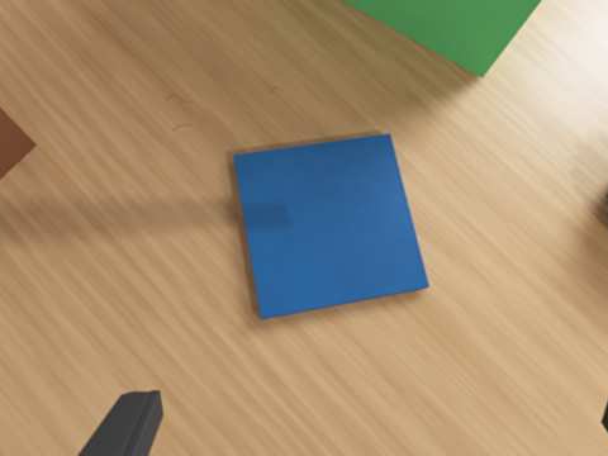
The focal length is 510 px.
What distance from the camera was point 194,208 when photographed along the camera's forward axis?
185 millimetres

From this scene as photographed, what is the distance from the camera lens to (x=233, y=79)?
7.91 inches

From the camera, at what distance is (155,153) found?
0.622 ft

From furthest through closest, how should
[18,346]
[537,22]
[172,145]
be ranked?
[537,22]
[172,145]
[18,346]

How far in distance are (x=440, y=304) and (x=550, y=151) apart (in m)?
0.08

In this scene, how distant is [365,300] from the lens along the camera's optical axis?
0.596 feet

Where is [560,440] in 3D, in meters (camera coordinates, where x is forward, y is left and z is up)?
(0.174, -0.088, -0.073)

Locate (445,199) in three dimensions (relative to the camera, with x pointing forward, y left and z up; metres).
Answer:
(0.195, -0.054, 0.011)

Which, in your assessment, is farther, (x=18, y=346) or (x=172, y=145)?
(x=172, y=145)

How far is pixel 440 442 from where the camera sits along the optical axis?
0.561 feet

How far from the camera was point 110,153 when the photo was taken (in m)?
0.19

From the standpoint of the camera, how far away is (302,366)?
17.4 cm

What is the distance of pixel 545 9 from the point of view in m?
0.22

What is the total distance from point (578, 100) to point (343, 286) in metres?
0.13

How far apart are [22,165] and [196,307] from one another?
0.08m

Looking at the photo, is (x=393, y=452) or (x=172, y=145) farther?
(x=172, y=145)

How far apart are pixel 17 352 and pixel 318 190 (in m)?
0.11
